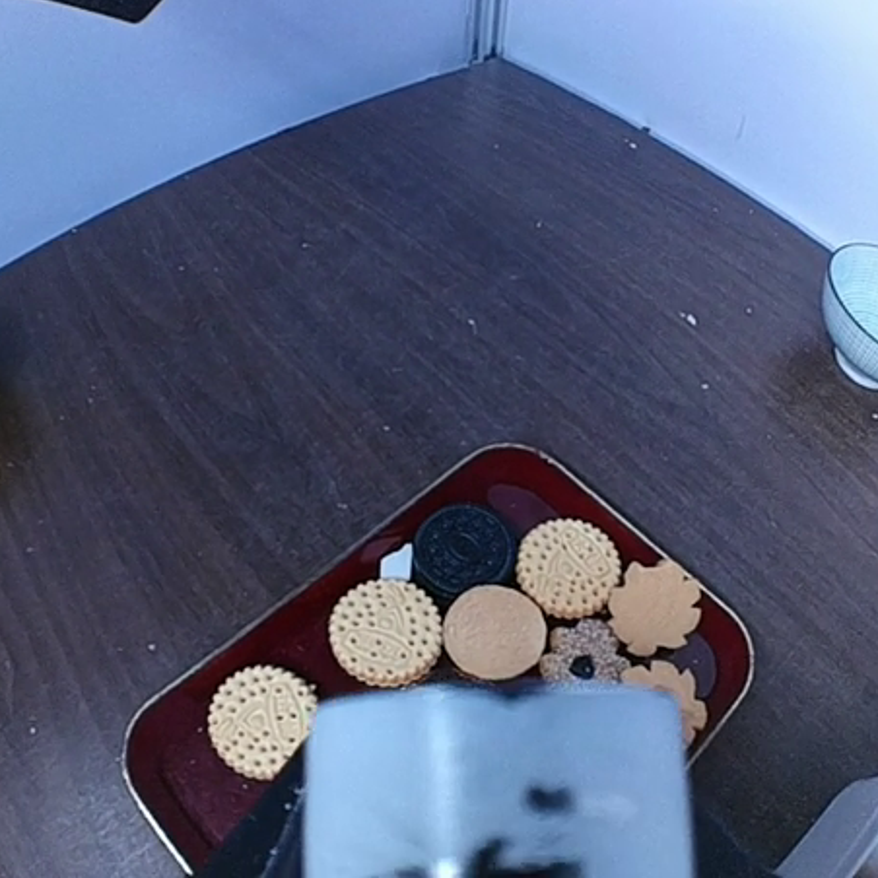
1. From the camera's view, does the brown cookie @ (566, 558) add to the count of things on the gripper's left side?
No.
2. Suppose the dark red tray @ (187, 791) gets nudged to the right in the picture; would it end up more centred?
Yes.
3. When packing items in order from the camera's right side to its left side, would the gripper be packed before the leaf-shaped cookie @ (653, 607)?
No.
